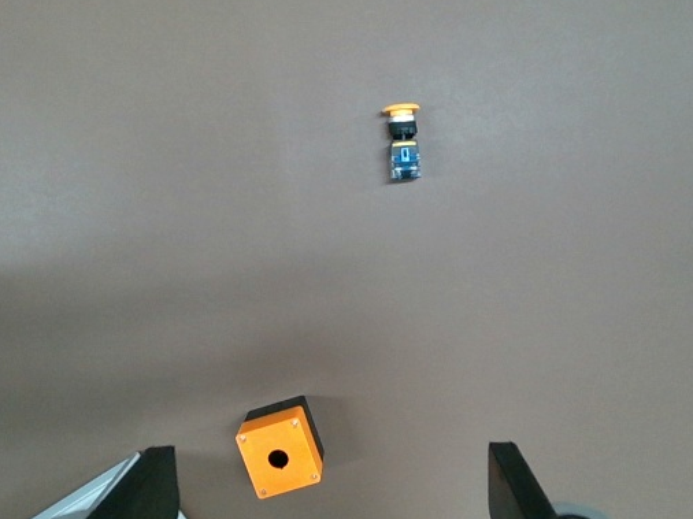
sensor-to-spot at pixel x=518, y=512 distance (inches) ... 4.6
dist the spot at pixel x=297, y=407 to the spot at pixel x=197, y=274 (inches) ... 7.4
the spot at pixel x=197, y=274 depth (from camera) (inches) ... 23.8
